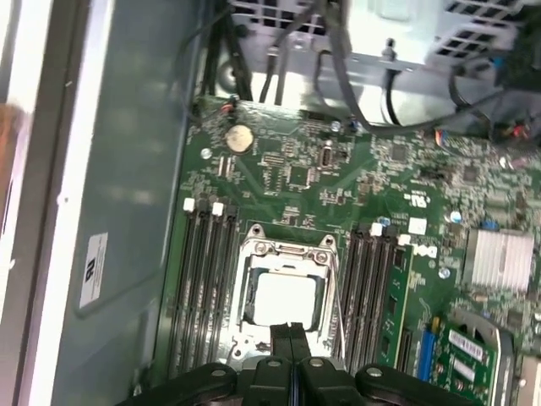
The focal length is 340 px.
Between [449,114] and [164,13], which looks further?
[449,114]

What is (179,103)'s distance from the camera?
0.765 ft

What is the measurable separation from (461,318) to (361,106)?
0.564 feet

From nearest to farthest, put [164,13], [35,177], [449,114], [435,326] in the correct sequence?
[35,177]
[164,13]
[435,326]
[449,114]

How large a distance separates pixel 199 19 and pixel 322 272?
208mm

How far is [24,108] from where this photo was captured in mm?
272

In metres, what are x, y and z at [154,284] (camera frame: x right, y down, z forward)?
(-0.081, 0.055, 0.236)

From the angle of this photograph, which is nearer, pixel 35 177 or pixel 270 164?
pixel 35 177

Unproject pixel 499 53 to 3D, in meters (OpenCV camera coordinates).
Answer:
(0.169, -0.112, 0.243)

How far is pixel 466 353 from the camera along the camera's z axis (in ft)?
0.686

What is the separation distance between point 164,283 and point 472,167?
0.253 meters

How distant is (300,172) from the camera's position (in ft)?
0.839

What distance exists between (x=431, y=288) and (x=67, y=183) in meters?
0.253

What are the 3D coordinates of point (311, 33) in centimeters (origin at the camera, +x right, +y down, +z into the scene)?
(3.3, -13.5, 26.1)

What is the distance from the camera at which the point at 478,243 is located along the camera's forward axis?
0.247 metres

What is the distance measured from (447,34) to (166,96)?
0.199 meters

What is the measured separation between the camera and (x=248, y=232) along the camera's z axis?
0.831 ft

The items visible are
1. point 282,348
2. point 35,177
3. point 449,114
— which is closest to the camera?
point 35,177

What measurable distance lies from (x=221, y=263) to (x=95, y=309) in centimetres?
11.0

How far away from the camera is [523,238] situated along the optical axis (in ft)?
0.824

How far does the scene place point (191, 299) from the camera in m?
0.250

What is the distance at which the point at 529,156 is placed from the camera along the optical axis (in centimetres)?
25.9

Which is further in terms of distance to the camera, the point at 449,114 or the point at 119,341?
the point at 449,114
